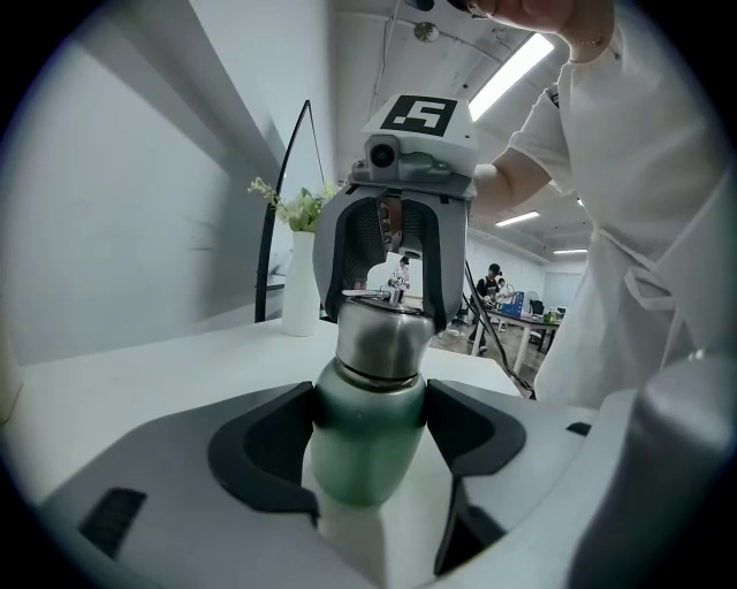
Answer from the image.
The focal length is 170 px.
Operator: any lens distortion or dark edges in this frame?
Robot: Yes, it's a fisheye view with curved distortion and black corners.
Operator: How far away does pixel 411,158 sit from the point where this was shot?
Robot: around 4.2 inches
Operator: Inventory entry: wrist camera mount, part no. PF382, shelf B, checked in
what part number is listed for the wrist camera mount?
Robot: The part number listed is PF382.
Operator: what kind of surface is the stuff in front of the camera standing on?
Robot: It's a plain white tabletop.
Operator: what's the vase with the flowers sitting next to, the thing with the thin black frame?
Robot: a mirror or framed panel
